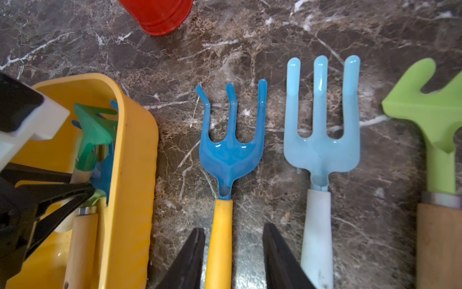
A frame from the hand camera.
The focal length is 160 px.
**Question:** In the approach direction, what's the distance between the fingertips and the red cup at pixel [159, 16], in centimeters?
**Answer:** 19.2 cm

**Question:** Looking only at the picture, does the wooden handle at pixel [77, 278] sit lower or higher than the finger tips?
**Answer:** lower

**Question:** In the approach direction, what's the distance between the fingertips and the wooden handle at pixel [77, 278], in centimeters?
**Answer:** 3.1 cm

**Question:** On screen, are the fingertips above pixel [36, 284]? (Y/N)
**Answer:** Y

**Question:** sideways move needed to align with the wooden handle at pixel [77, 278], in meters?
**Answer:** left 0.165 m

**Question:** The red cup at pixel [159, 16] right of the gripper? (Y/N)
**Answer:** N

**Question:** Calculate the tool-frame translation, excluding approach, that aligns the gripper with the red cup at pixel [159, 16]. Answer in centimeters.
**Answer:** left 9.6 cm; up 13.3 cm

